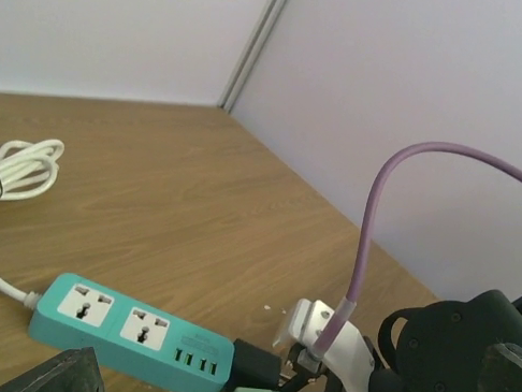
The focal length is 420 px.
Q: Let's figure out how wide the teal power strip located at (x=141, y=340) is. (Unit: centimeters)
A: About 5.4 cm.
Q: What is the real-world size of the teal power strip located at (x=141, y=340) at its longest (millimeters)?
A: About 157 mm.
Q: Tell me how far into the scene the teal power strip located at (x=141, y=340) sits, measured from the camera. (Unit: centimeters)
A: About 33.3 cm.
